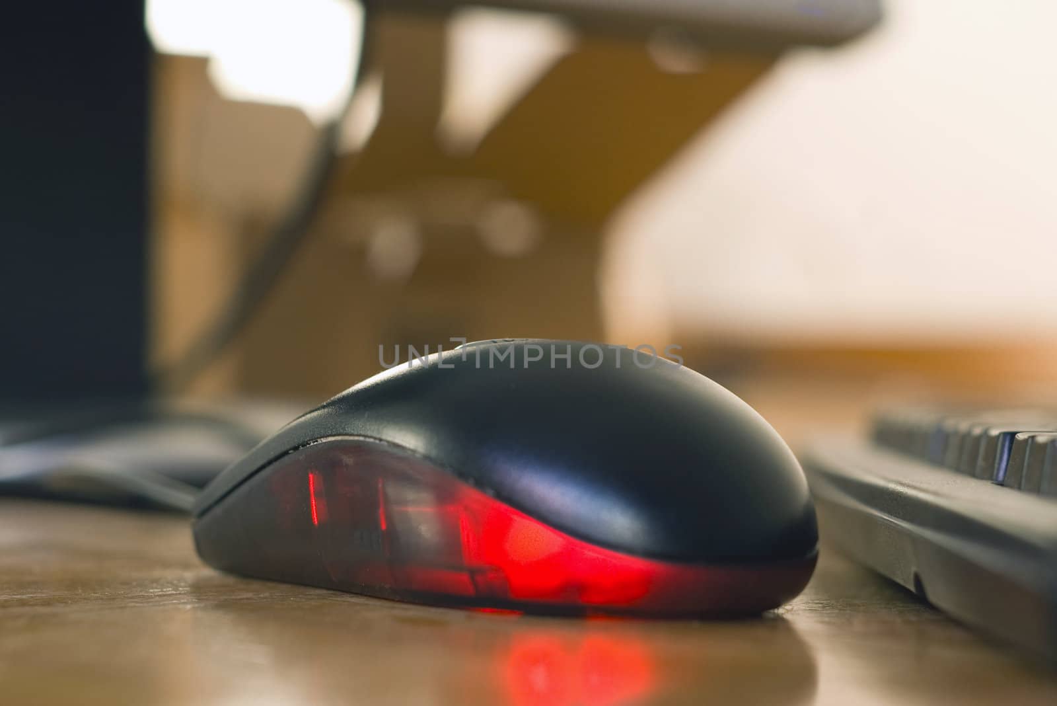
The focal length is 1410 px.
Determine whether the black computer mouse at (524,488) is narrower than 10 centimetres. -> yes
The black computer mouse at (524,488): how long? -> 11 centimetres
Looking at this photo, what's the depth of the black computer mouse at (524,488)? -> 25 centimetres
